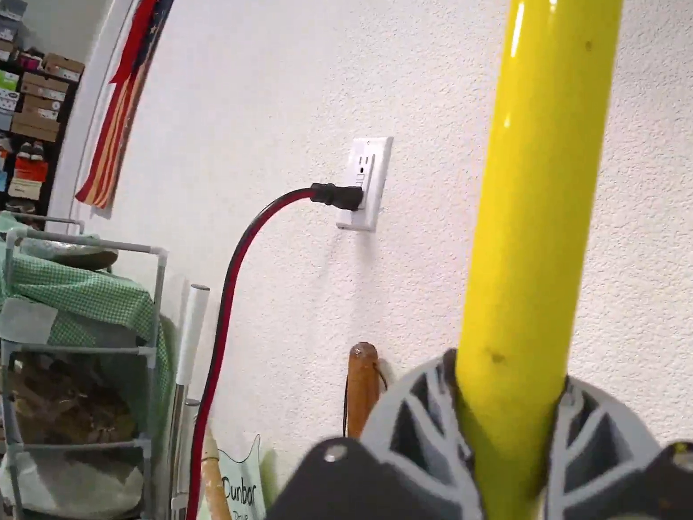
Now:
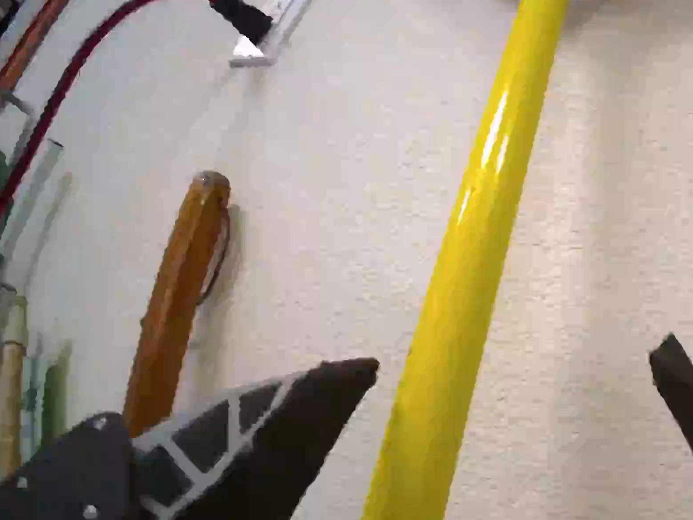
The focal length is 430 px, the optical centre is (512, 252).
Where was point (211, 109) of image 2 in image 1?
[336, 271]
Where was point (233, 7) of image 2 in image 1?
[329, 193]
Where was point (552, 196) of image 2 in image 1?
[613, 375]
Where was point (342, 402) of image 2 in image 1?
on the gripper
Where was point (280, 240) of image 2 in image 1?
hidden
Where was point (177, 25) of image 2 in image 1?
[270, 170]
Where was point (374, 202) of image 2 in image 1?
hidden
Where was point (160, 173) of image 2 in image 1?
[310, 323]
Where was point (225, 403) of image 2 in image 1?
on the gripper
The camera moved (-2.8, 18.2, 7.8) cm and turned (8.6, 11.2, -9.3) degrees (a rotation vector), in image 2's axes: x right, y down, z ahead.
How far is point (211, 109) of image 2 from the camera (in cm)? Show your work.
In image 1: (336, 271)
Lens distortion: too large to triangulate
Depth by eye: about 36.4 cm
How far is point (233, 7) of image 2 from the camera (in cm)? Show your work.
In image 1: (329, 193)
Lens distortion: too large to triangulate
Depth by eye: about 34.8 cm
